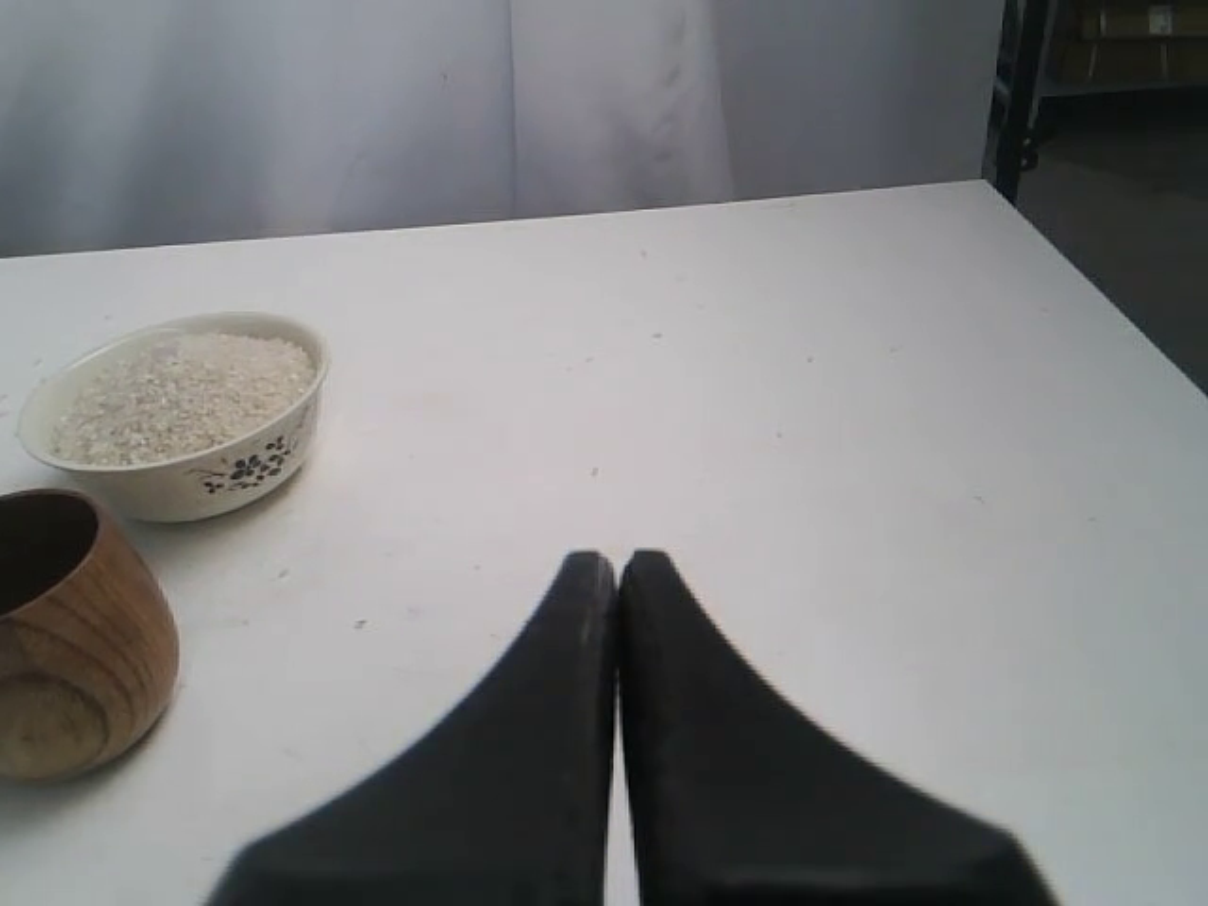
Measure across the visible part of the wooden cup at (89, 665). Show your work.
Actual size: about 8.5 cm
Endpoints: (89, 501), (89, 771)
Apparent size = 771 - 501 = 270 px
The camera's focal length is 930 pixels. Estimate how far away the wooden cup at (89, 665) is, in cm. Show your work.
Depth = focal length * actual size / apparent size = 930 * 8.5 / 270 = 29.3 cm
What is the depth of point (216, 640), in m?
0.354
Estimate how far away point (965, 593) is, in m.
0.354
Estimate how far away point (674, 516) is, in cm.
39.8
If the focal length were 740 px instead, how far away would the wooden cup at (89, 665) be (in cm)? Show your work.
Depth = focal length * actual size / apparent size = 740 * 8.5 / 270 = 23.3 cm
